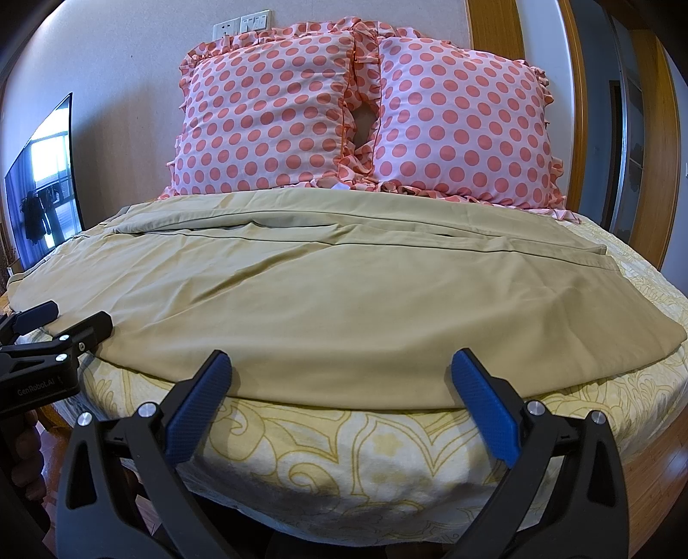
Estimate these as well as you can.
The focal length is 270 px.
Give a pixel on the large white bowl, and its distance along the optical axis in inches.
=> not visible
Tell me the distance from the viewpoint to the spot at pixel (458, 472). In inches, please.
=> 2.7
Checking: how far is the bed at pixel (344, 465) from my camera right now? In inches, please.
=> 2.9
